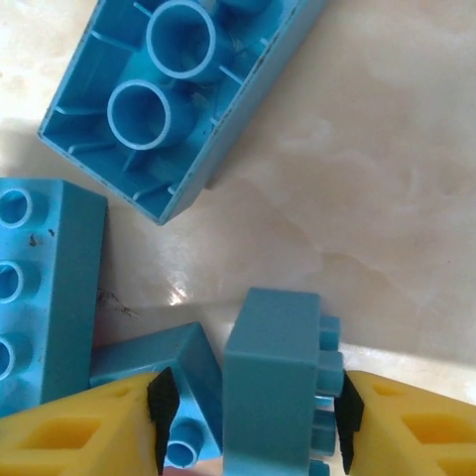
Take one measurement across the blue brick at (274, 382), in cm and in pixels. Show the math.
Actual span ≈ 2.4 cm
Edges: (224, 382), (342, 382)
Apparent span = 342 - 224 = 118 px
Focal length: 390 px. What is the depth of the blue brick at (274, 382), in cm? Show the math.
Distance = focal length · actual span / apparent span = 390 · 2.4 / 118 = 7.9 cm
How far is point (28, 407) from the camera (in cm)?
8.3
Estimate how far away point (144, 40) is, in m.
0.081
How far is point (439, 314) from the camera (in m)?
0.100
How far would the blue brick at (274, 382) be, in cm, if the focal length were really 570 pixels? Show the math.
Distance = focal length · actual span / apparent span = 570 · 2.4 / 118 = 11.6 cm
